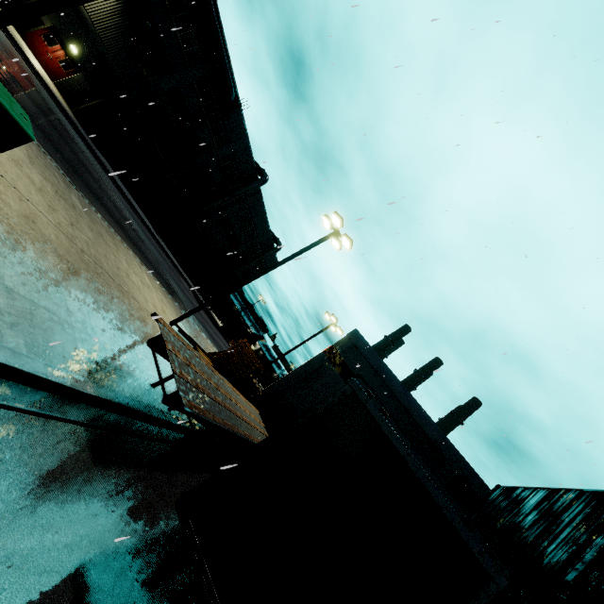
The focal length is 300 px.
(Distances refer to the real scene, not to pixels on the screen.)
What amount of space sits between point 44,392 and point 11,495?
1.59m

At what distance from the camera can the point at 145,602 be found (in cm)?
416

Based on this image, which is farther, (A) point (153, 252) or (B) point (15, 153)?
(A) point (153, 252)

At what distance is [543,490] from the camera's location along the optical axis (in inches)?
346

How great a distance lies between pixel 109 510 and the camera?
4.48m

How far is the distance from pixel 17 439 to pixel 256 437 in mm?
7822

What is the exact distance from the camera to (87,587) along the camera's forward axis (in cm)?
349

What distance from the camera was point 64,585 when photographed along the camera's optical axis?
3.26 metres

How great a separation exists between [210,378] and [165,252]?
31801 millimetres

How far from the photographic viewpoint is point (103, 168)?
83.9ft

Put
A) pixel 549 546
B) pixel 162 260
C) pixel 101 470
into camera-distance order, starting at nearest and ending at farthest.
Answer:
pixel 101 470 < pixel 549 546 < pixel 162 260

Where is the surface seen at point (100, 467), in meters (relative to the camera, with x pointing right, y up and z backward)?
(-3.22, -2.64, -4.82)

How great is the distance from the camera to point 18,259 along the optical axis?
17.8 feet

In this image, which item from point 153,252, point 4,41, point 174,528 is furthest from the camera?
point 153,252

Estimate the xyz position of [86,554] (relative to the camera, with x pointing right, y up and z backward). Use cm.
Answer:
(-265, -311, -372)

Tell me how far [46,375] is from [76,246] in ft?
18.4

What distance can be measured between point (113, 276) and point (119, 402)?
230 inches

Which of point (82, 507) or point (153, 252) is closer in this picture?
point (82, 507)

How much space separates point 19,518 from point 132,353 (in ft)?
16.7

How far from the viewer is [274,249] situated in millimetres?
51062

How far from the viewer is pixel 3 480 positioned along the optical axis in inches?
129

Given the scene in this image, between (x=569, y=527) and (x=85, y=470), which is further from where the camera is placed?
(x=569, y=527)

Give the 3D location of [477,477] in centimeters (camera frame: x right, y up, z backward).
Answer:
(1129, -1129, -1948)
